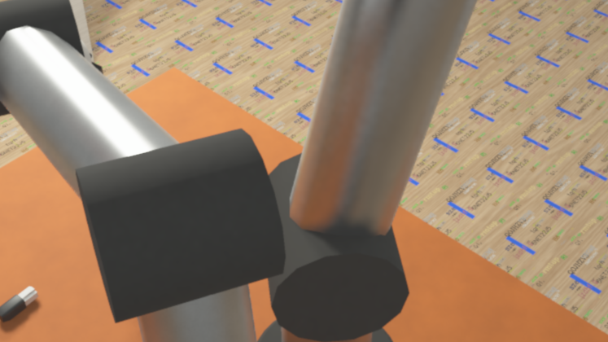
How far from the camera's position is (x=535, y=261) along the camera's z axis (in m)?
2.05

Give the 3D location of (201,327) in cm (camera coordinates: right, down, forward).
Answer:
(-4.8, 7.3, 41.3)

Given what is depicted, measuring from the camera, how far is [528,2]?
9.339ft

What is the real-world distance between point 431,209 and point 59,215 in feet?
4.46

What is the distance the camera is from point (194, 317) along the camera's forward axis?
0.41 meters

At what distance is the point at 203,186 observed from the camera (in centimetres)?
38.7

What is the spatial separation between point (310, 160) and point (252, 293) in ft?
1.00

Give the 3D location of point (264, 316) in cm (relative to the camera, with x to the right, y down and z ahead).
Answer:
(-3.7, 13.7, 84.1)

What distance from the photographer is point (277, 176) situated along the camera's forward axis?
0.67 m

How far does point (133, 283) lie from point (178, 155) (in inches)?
2.37

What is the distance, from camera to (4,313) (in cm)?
82.6

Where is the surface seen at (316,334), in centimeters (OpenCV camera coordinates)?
(0.9, 11.8, 64.7)

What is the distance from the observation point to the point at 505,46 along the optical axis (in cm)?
267.0

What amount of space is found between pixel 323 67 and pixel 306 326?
1994 mm

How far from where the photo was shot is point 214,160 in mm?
396

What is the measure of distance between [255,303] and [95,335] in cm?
15.2

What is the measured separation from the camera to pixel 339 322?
64.1 cm

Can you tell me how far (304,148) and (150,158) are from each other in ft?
0.70
